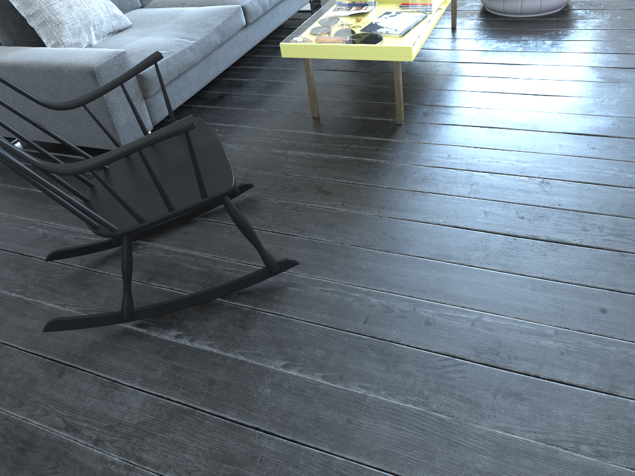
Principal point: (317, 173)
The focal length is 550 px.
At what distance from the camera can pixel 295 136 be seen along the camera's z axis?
8.30ft

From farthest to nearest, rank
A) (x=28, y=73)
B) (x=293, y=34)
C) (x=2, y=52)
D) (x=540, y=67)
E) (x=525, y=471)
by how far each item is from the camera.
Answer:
1. (x=293, y=34)
2. (x=540, y=67)
3. (x=2, y=52)
4. (x=28, y=73)
5. (x=525, y=471)

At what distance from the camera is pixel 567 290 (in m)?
1.56

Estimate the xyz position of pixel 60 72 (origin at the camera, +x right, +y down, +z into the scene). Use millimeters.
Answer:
(-1093, -426, 2322)

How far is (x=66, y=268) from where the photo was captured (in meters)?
1.95

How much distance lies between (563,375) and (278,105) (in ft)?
6.20

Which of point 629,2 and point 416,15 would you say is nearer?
point 629,2

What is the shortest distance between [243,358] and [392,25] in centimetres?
906

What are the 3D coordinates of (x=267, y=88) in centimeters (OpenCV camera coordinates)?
(-28, -47, 303)

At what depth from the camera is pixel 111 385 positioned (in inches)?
58.9

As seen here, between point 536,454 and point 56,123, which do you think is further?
point 56,123

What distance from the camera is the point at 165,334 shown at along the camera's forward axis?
1623 mm

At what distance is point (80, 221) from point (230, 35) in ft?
4.57

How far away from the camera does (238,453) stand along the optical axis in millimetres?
1285

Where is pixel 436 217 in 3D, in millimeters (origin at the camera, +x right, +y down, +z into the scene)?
(416, 155, 1911)

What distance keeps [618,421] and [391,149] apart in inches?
52.3

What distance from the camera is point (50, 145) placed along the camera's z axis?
9.10ft

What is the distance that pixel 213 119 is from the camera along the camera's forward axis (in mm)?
2787

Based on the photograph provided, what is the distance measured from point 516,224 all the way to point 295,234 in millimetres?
752

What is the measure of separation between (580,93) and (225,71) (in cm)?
196

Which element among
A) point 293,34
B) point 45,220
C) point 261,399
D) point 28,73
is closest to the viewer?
point 261,399

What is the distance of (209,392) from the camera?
1.44 meters

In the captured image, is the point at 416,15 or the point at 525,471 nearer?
the point at 525,471
